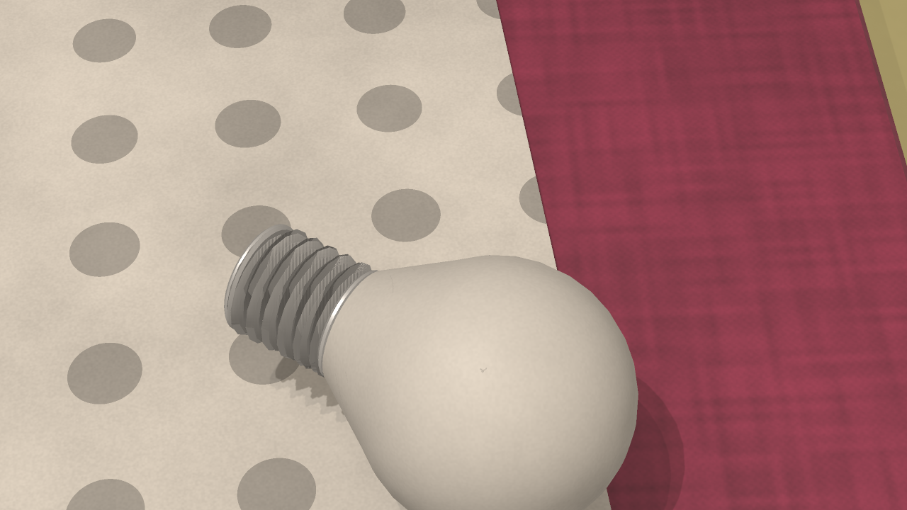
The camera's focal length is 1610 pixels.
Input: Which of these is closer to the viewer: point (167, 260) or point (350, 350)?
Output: Point (350, 350).
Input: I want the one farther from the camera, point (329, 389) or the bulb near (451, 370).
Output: Point (329, 389).
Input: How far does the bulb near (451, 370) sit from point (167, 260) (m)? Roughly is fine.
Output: 0.11m.
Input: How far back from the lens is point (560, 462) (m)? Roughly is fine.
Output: 0.30m.
